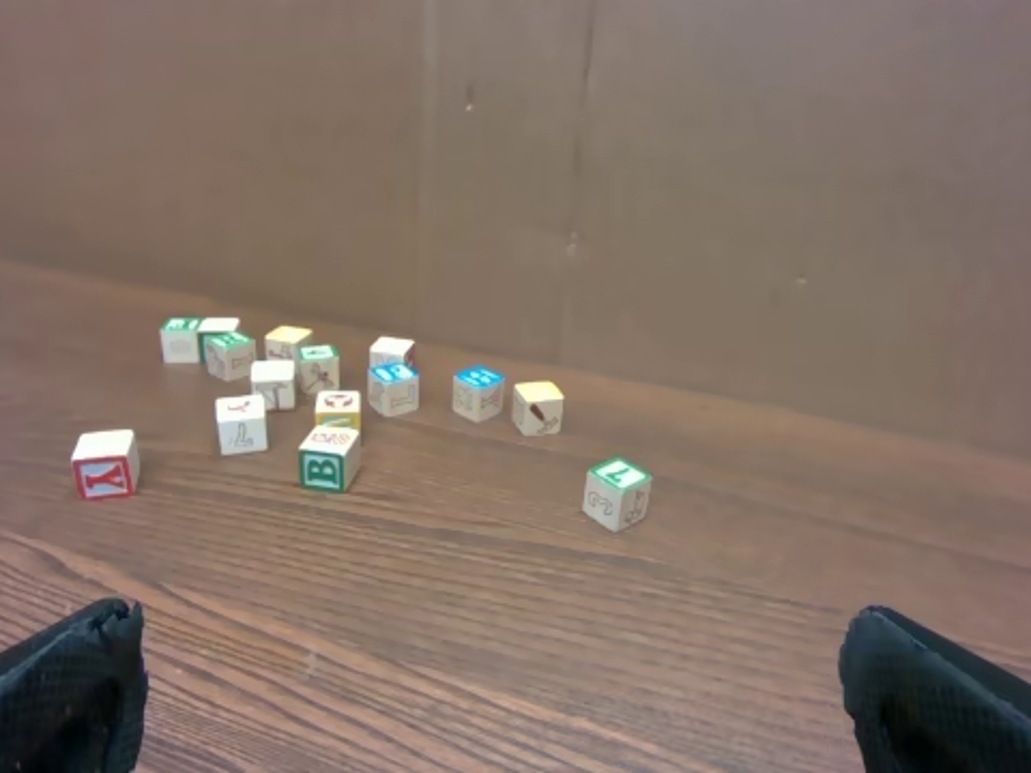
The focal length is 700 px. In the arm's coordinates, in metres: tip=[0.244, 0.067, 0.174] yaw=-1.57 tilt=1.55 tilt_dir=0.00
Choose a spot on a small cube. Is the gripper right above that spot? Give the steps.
Small cube: at (108, 449)
Going straight down, the gripper lands: below the picture
Gap right in the picture: about -0.233 m
Gap up in the picture: about 0.284 m
Picture right, in the arm's axes = (cos(yaw), sin(yaw)) = (cos(-1.57), sin(-1.57)) = (0.001, -1.000)
Picture up, in the arm's axes = (-sin(yaw), cos(yaw)) = (1.000, 0.001)
Move = gap right * picture right + gap up * picture up = -0.233 * (0.001, -1.000) + 0.284 * (1.000, 0.001) = (0.284, 0.233) m
Goal = tip + move = (0.244, 0.067) + (0.284, 0.233) = (0.528, 0.300) m
Distance to move = sqrt(0.284^2 + 0.233^2) = 0.367 m
Lined up (within 0.02 m)? 0.367 >= 0.02, so no
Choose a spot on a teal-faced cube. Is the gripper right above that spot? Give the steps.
Teal-faced cube: at (480, 385)
Going straight down, the gripper lands: below the picture
Gap right in the picture: about -0.016 m
Gap up in the picture: about 0.407 m
Picture right, in the arm's axes = (cos(yaw), sin(yaw)) = (cos(-1.57), sin(-1.57)) = (0.001, -1.000)
Picture up, in the arm's axes = (-sin(yaw), cos(yaw)) = (1.000, 0.001)
Move = gap right * picture right + gap up * picture up = -0.016 * (0.001, -1.000) + 0.407 * (1.000, 0.001) = (0.407, 0.016) m
Goal = tip + move = (0.244, 0.067) + (0.407, 0.016) = (0.651, 0.083) m
Distance to move = sqrt(0.407^2 + 0.016^2) = 0.407 m
Lined up (within 0.02 m)? 0.407 >= 0.02, so no
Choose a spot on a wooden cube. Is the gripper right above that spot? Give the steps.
Wooden cube: at (331, 449)
Going straight down, the gripper lands: below the picture
Gap right in the picture: about -0.103 m
Gap up in the picture: about 0.302 m
Picture right, in the arm's axes = (cos(yaw), sin(yaw)) = (cos(-1.57), sin(-1.57)) = (0.001, -1.000)
Picture up, in the arm's axes = (-sin(yaw), cos(yaw)) = (1.000, 0.001)
Move = gap right * picture right + gap up * picture up = -0.103 * (0.001, -1.000) + 0.302 * (1.000, 0.001) = (0.302, 0.103) m
Goal = tip + move = (0.244, 0.067) + (0.302, 0.103) = (0.546, 0.170) m
Distance to move = sqrt(0.302^2 + 0.103^2) = 0.319 m
Lined up (within 0.02 m)? 0.319 >= 0.02, so no
